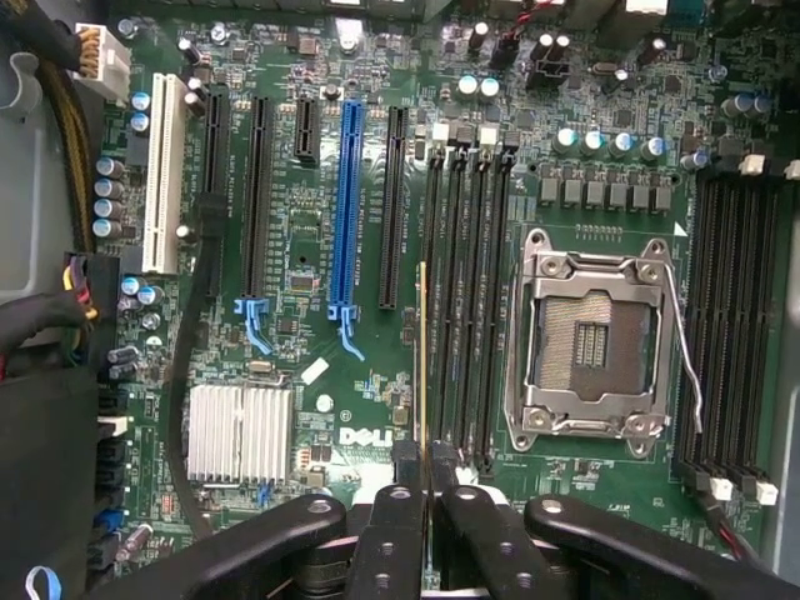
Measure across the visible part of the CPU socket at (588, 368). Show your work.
Actual span ~ 8.3 cm
Edge pixels: (584, 436), (595, 255)
Span in the image = sqrt((595 - 584)**2 + (436 - 255)**2) = 181 px
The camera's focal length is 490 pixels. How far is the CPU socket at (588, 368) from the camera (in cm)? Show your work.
Distance from the camera = focal length * actual span / span in the image = 490 * 8.3 / 181 = 22.5 cm
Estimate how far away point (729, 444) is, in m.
0.229
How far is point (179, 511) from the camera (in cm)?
23.1
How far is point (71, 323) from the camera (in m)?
0.175
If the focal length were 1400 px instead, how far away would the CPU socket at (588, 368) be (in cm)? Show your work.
Distance from the camera = focal length * actual span / span in the image = 1400 * 8.3 / 181 = 64.2 cm
